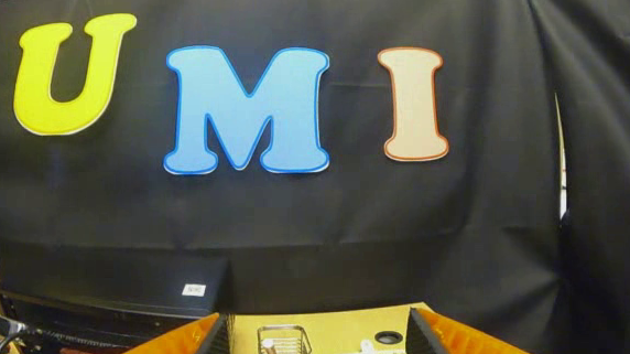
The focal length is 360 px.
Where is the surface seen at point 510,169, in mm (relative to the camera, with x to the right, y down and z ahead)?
(478, -19, 773)

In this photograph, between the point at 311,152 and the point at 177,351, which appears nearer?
the point at 177,351

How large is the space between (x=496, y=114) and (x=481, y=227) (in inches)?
12.41

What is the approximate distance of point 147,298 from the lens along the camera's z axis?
1.272 feet

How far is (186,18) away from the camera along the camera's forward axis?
0.670 meters

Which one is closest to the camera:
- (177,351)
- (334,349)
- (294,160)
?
(177,351)

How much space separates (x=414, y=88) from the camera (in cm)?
76.2

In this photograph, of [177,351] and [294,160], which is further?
[294,160]

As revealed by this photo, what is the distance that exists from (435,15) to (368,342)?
85.0 cm

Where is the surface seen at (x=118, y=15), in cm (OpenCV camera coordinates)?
(-44.6, -41.2, 63.6)

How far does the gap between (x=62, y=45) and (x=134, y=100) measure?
0.884 ft

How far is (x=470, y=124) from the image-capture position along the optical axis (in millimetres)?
790

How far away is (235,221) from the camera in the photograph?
702 millimetres

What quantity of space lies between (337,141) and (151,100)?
40.4 cm

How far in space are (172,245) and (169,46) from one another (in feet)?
1.564

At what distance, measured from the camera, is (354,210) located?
0.742m

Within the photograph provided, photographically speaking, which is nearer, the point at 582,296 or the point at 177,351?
the point at 177,351

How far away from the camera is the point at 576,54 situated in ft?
2.206

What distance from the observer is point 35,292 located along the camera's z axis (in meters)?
0.336

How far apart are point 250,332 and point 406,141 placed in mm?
557

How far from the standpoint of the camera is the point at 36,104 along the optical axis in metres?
0.604

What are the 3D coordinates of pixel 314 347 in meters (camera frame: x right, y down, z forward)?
(0.000, 0.345, 0.565)

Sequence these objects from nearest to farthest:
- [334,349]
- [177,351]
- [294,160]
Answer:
[177,351], [334,349], [294,160]
